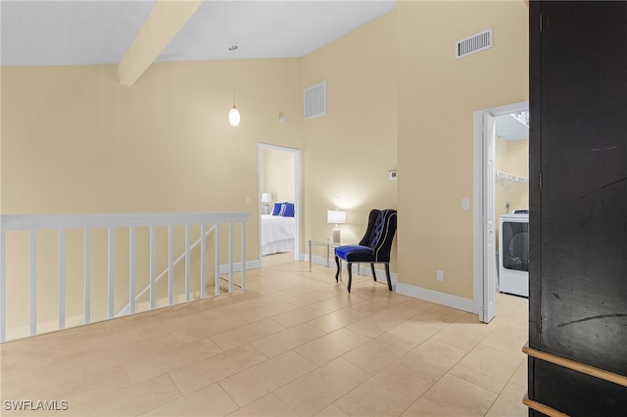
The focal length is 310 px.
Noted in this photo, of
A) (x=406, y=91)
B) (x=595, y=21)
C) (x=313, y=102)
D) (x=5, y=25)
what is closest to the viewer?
(x=595, y=21)

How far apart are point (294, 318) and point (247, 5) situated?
11.4ft

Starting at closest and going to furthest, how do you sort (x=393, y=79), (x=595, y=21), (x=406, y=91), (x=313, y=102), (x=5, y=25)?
(x=595, y=21) < (x=5, y=25) < (x=406, y=91) < (x=393, y=79) < (x=313, y=102)

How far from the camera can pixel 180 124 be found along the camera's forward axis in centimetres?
460

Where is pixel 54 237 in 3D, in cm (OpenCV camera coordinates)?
(-312, 35, 369)

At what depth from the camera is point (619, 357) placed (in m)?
0.92

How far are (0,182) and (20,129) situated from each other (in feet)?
2.04

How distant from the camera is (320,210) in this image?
5.61 metres

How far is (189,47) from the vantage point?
13.7 feet

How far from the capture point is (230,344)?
244cm

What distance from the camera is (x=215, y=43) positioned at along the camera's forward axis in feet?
14.0

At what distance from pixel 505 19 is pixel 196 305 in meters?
4.14

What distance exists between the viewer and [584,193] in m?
0.97

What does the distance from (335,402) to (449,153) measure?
2.63 meters

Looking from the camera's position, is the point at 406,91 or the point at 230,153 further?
the point at 230,153

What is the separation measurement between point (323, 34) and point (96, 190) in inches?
159

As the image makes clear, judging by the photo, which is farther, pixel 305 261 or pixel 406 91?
pixel 305 261

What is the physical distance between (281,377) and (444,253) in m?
2.21

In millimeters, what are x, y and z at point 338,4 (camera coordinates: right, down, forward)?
(326, -2665, 3996)

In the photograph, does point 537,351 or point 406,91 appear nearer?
point 537,351

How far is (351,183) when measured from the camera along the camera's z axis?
5023mm

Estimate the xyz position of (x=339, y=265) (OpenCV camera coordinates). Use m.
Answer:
(0.37, 0.82, 4.39)

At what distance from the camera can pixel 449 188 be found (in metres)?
3.28
